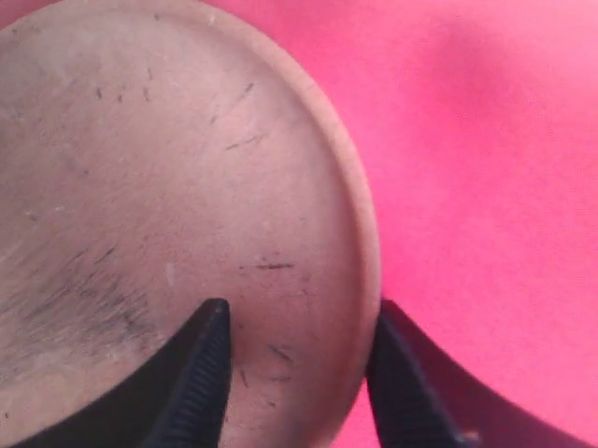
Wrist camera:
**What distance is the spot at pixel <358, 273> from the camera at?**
~11.3 cm.

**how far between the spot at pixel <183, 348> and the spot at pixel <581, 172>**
~9.3 cm.

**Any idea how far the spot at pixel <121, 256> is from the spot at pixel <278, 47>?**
~7.1 cm.

